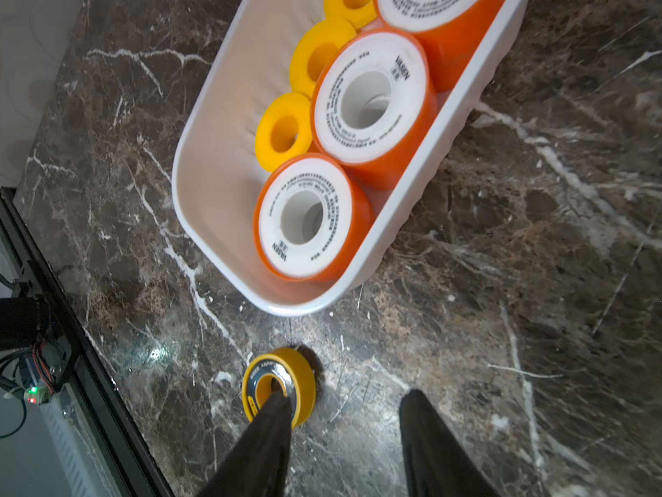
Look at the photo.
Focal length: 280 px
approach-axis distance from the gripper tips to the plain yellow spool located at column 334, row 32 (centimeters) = 17.7
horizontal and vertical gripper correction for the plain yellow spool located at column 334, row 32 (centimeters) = 1.0 left and 12.7 up
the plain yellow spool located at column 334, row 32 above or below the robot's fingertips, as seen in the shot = above
